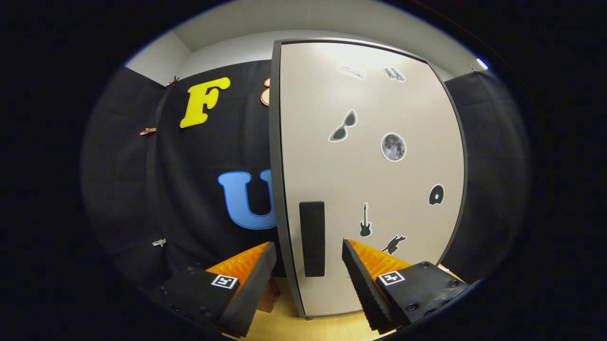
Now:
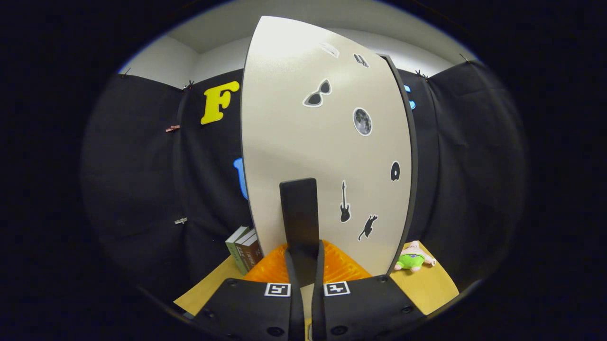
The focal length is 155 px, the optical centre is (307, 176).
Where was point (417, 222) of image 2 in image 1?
hidden
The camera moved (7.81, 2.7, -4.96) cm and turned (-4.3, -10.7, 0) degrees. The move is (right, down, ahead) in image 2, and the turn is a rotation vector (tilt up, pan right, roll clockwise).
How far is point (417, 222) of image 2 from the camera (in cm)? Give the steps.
In image 1: hidden, so can't triangulate
Depth ≈ 66.0 cm
